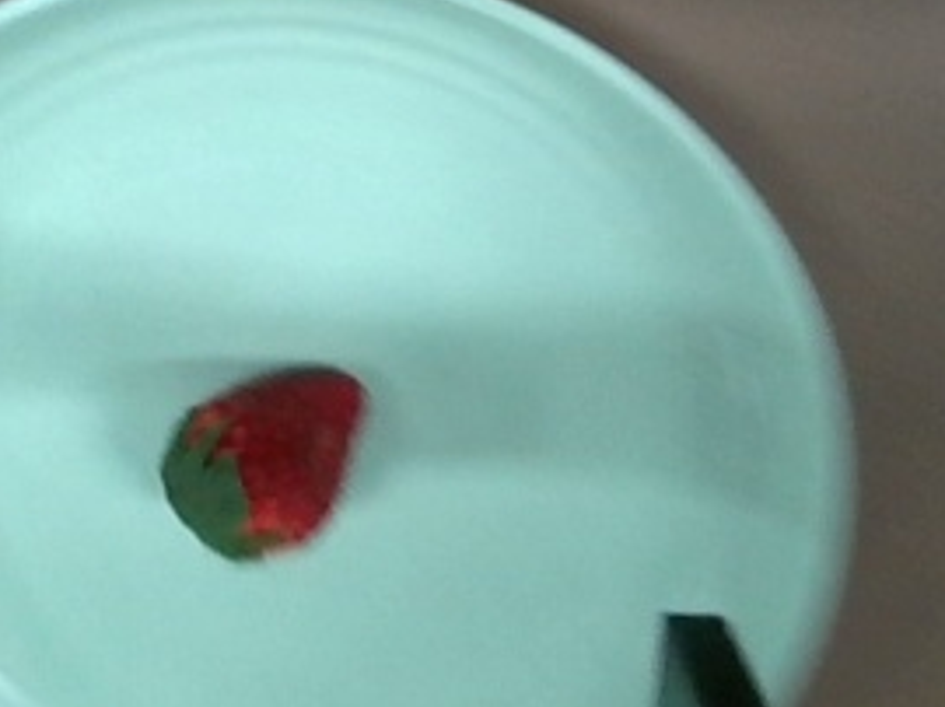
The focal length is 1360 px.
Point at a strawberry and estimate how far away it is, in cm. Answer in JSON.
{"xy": [260, 456], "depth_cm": 23.4}
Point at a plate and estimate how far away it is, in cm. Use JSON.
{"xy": [173, 176], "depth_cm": 23.7}
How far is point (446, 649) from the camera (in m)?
0.263
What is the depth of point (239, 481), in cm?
23.2
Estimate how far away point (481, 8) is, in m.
0.212
